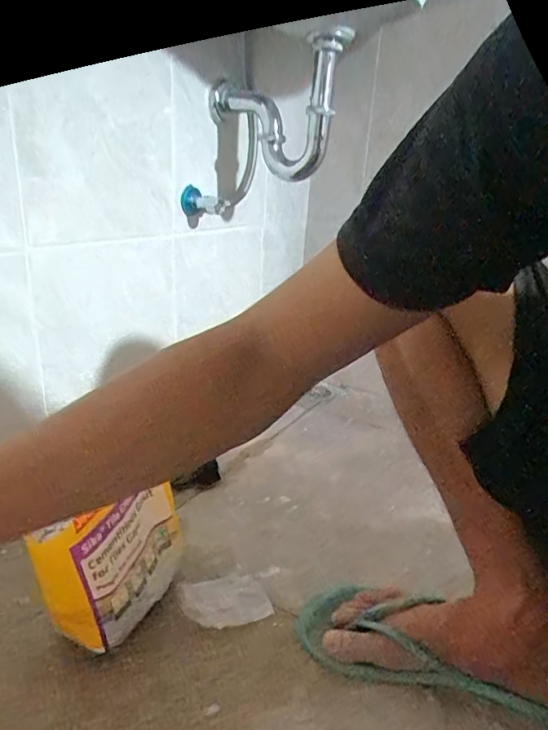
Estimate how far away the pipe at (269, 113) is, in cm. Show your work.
Opposite edges: (311, 34), (311, 176)
True size ≈ 23.5 cm
Size in pixels = 176 - 34 = 142 px
Focal length ≈ 500 px
Depth = focal length × true size / size in pixels = 500 × 23.5 / 142 = 82.7 cm
